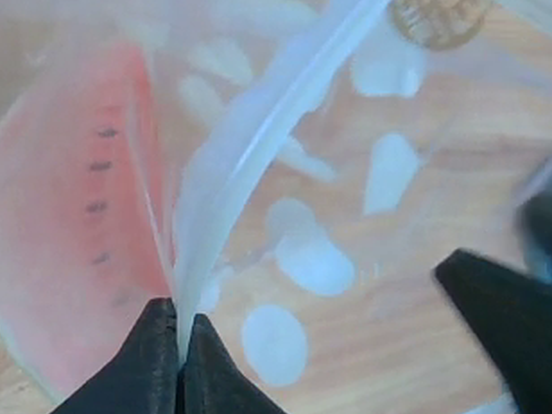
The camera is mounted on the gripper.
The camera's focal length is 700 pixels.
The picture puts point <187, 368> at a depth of 109 millimeters.
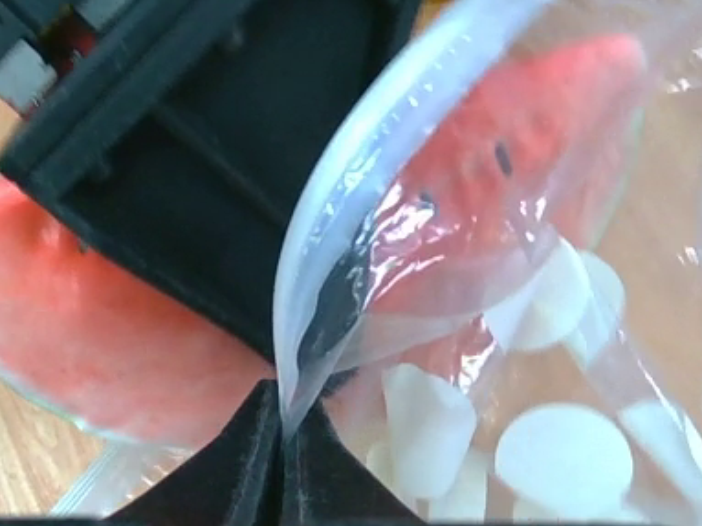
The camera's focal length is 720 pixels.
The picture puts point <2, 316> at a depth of 134 millimeters.
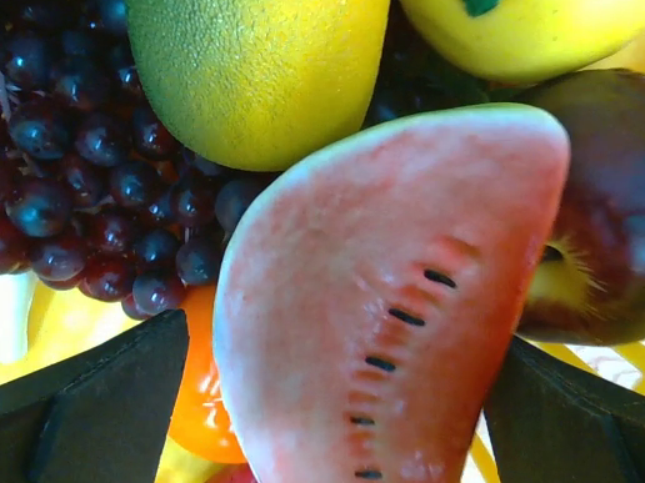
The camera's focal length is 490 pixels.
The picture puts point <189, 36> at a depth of 101 millimeters.
